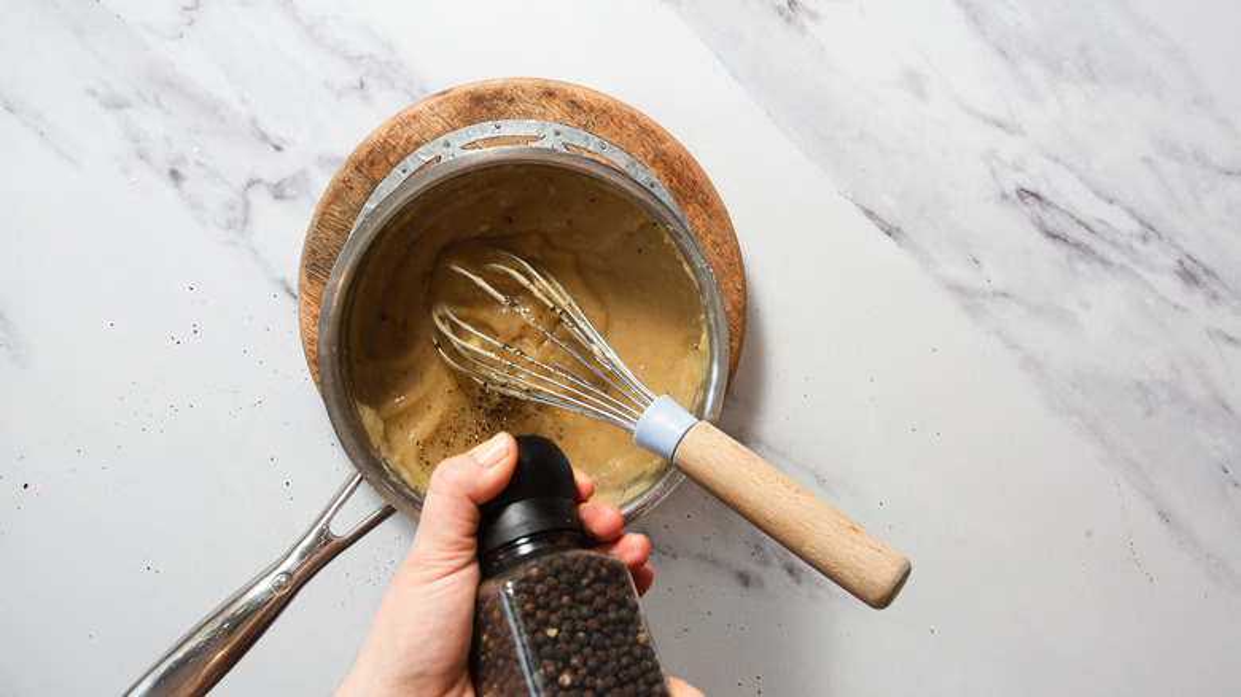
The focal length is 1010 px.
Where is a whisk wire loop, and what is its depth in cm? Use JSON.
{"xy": [532, 369], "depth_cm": 49.3}
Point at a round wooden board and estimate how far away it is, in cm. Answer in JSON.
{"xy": [521, 107], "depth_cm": 46.9}
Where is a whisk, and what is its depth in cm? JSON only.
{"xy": [653, 425], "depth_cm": 41.4}
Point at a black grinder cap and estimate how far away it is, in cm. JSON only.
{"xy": [532, 497], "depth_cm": 38.2}
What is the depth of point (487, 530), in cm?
38.4
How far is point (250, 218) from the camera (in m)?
0.531
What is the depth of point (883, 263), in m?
0.543
